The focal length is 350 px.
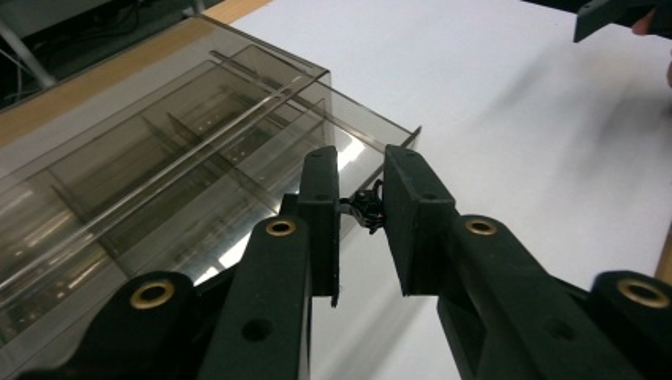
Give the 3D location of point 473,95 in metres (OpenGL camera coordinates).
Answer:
(0.138, 0.096, -0.346)

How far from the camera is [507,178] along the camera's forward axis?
285mm

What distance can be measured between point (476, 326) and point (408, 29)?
42.8 cm

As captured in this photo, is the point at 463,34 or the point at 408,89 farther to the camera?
the point at 463,34

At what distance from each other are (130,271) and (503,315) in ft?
0.575

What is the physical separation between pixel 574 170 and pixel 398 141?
0.618ft

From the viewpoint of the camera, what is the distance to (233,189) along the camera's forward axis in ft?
0.644

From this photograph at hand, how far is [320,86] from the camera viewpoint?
0.678ft

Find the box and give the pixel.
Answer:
(159, 159)

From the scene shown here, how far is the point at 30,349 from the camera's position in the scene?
0.149 m

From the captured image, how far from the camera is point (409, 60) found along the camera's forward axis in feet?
1.268

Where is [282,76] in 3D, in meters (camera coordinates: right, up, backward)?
(-0.035, 0.075, -0.228)

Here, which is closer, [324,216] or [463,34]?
[324,216]

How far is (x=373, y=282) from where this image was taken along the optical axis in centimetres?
23.9

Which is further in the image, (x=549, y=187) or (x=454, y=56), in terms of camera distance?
(x=454, y=56)

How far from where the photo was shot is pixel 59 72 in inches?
60.47

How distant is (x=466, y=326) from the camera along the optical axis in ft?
0.232

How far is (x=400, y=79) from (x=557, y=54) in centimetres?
17.8
